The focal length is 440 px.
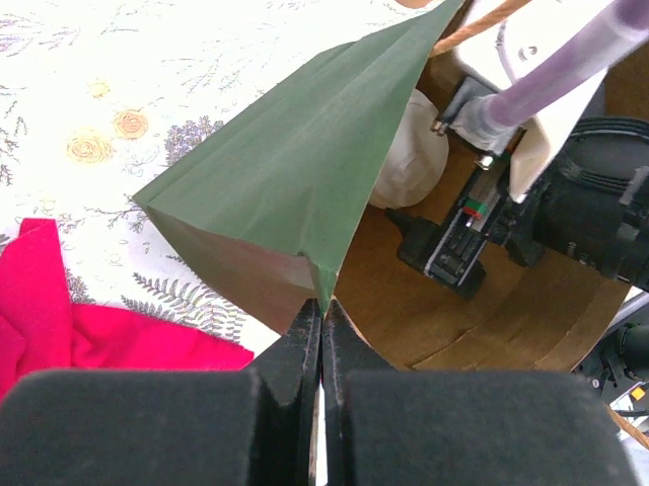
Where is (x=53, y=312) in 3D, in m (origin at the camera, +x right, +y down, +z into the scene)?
(-0.190, 0.049, 0.305)

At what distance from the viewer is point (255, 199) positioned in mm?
147

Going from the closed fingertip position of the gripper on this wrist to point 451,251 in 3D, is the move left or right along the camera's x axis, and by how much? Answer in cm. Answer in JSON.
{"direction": "right", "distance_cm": 5.4}

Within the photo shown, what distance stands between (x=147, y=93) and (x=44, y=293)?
0.185m

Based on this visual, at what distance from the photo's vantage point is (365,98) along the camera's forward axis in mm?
139

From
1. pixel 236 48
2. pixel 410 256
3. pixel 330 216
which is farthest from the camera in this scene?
pixel 236 48

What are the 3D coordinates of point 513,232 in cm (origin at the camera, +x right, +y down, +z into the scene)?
(8.0, -0.5, 18.2)

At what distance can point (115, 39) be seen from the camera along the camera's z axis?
0.377 metres

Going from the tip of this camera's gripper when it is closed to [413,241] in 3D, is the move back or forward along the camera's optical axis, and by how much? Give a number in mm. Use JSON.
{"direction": "forward", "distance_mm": 36}

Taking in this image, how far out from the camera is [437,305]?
276 millimetres

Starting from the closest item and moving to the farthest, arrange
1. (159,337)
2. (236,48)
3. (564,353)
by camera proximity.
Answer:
(564,353) → (159,337) → (236,48)

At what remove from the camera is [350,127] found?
0.138 metres

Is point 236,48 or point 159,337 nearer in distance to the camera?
point 159,337

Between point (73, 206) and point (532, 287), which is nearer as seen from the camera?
point (532, 287)

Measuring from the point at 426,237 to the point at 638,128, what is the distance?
9.4cm

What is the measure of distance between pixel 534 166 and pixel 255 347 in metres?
0.284

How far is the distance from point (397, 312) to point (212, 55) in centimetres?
29.6

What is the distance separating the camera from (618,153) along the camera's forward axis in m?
0.171

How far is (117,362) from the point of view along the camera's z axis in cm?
31.7

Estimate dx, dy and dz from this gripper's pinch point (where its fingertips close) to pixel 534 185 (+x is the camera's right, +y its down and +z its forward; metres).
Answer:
(0.084, -0.043, 0.024)

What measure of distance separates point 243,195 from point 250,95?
0.952ft

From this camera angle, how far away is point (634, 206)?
162 mm

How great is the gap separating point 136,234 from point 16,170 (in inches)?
3.85

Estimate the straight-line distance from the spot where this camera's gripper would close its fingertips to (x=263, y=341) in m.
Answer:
0.241

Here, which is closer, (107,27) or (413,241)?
(413,241)

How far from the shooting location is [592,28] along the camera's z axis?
0.261ft

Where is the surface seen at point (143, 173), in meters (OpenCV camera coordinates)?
(-0.151, -0.058, 0.365)
